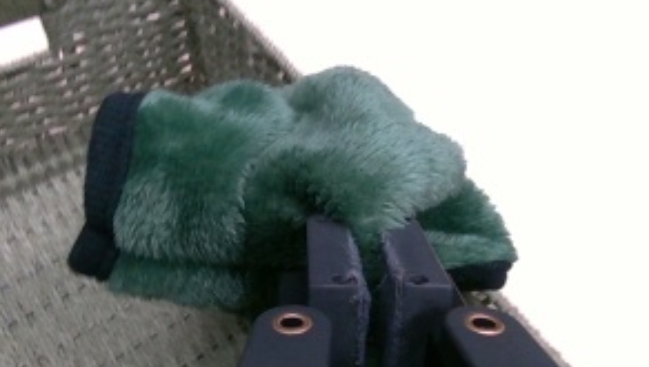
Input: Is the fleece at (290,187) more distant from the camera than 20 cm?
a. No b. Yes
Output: a.
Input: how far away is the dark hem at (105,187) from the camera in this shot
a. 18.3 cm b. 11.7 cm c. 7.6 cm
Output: b.
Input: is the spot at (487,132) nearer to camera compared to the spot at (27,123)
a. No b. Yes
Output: a.
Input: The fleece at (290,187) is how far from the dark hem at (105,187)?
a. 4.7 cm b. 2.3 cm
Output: a.
